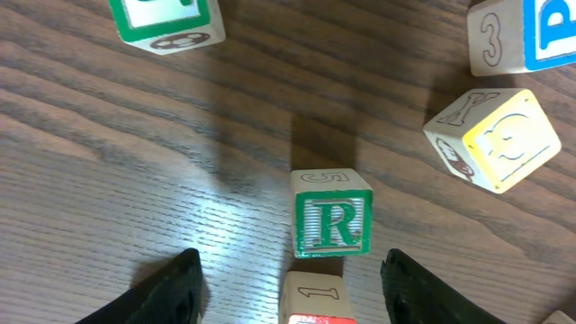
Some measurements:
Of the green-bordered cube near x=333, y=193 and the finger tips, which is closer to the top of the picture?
the green-bordered cube near x=333, y=193
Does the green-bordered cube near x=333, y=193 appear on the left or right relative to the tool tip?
right
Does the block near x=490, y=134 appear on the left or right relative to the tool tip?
right
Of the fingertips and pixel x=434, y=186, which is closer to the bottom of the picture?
the fingertips
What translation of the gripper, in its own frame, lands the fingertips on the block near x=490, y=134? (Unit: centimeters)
right by 7.5 centimeters, then up by 3.4 centimeters, then forward by 3.0 centimeters
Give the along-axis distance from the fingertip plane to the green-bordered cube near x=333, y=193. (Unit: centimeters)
approximately 2.2 centimeters
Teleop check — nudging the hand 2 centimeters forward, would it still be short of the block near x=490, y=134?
yes
